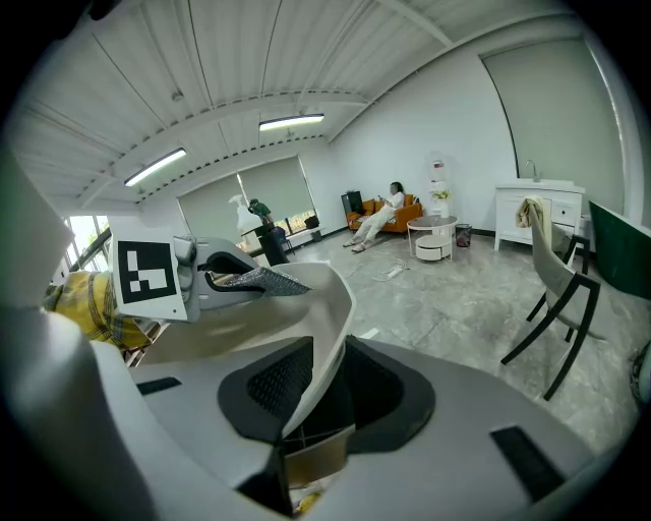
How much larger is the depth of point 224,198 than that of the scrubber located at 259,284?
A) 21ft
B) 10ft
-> B
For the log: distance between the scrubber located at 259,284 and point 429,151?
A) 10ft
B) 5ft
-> A
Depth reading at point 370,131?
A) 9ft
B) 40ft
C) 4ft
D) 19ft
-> A
